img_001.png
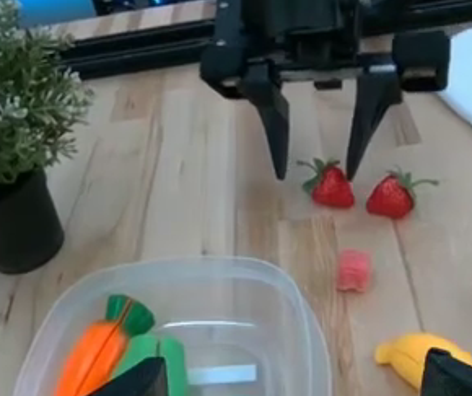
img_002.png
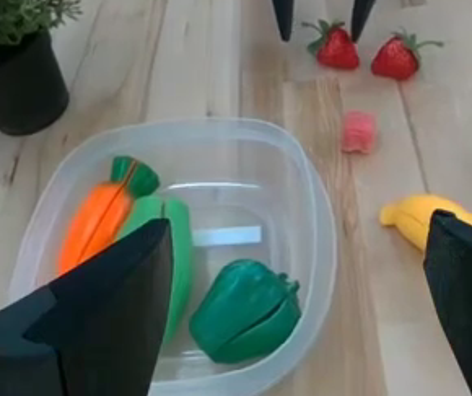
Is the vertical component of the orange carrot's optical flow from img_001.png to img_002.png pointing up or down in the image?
Up
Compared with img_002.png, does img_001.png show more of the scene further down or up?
Up
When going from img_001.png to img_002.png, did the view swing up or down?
Down
